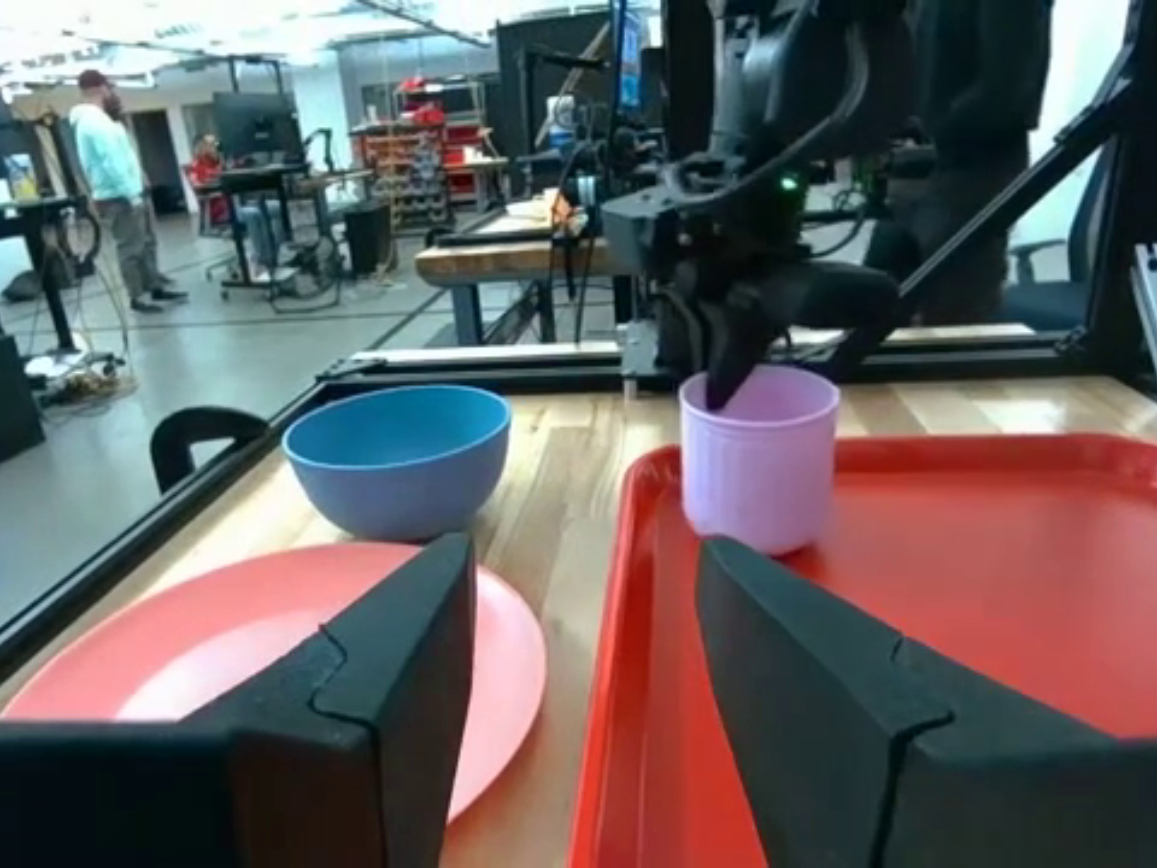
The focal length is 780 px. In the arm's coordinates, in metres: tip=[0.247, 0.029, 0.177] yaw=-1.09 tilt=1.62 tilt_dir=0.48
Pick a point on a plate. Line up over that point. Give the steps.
Plate: at (201, 635)
Going straight down, the gripper lands: below the image
Gap right in the image ~ -0.211 m
Gap up in the image ~ 0.283 m
Image right, in the arm's axes = (cos(yaw), sin(yaw)) = (cos(-1.09), sin(-1.09)) = (0.462, -0.887)
Image up, in the arm's axes = (-sin(yaw), cos(yaw)) = (0.887, 0.462)
Move = gap right * image right + gap up * image up = -0.211 * (0.462, -0.887) + 0.283 * (0.887, 0.462) = (0.154, 0.318) m
Goal = tip + move = (0.247, 0.029) + (0.154, 0.318) = (0.401, 0.347) m
Length of the move = sqrt(0.154**2 + 0.318**2) = 0.353 m
Lined up before moving (within 0.02 m)? 0.353 >= 0.02, so no
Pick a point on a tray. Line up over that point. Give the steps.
Tray: at (1076, 558)
Going straight down, the gripper lands: below the image
Gap right in the image ~ 0.273 m
Gap up in the image ~ 0.285 m
Image right, in the arm's axes = (cos(yaw), sin(yaw)) = (cos(-1.09), sin(-1.09)) = (0.462, -0.887)
Image up, in the arm's axes = (-sin(yaw), cos(yaw)) = (0.887, 0.462)
Move = gap right * image right + gap up * image up = 0.273 * (0.462, -0.887) + 0.285 * (0.887, 0.462) = (0.379, -0.110) m
Goal = tip + move = (0.247, 0.029) + (0.379, -0.110) = (0.626, -0.081) m
Length of the move = sqrt(0.379**2 + (-0.110)**2) = 0.395 m
Lined up before moving (within 0.02 m)? 0.395 >= 0.02, so no
